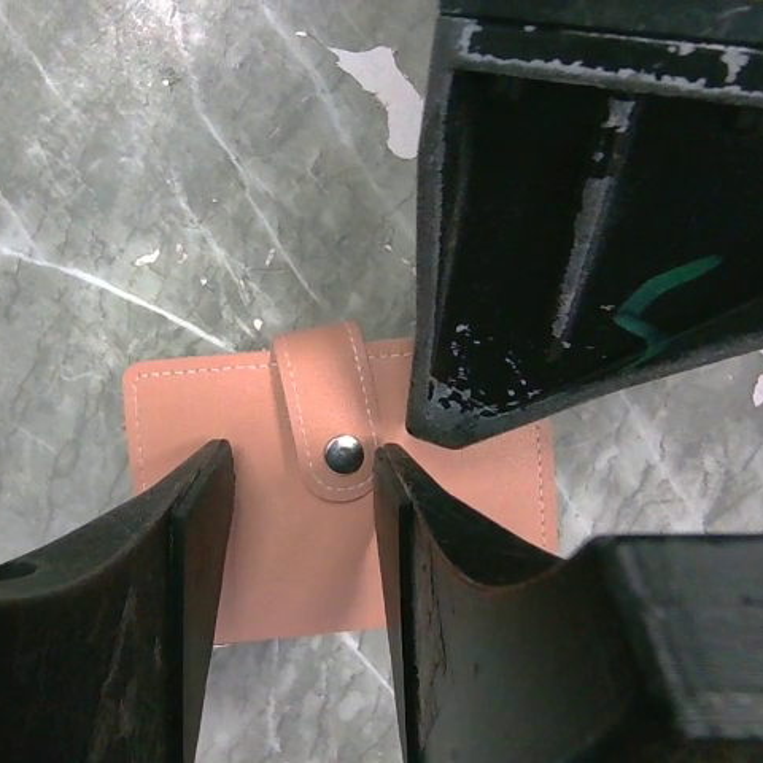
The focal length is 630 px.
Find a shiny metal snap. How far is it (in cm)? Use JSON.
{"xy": [344, 452], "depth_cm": 14.7}
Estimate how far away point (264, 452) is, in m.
0.151
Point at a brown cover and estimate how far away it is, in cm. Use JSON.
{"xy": [302, 555], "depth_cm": 15.6}
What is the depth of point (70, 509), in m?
0.172
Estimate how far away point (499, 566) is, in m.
0.072
